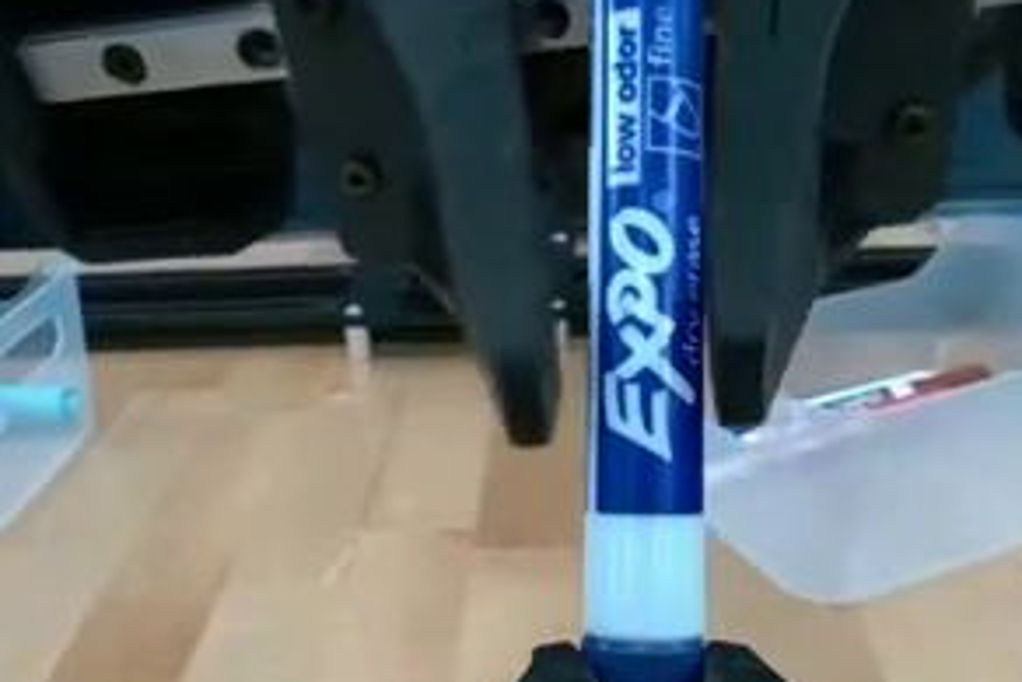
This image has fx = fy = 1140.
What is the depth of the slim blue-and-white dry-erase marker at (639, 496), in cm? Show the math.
Real size: about 1.0 cm
Endpoints: (589, 496), (701, 496)
Size in pixels = 701 - 589 = 112 px
Depth = focal length * real size / size in pixels = 1140 * 1.0 / 112 = 10.2 cm
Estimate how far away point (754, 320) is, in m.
0.119
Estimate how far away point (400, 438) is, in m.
0.535
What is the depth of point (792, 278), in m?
0.124
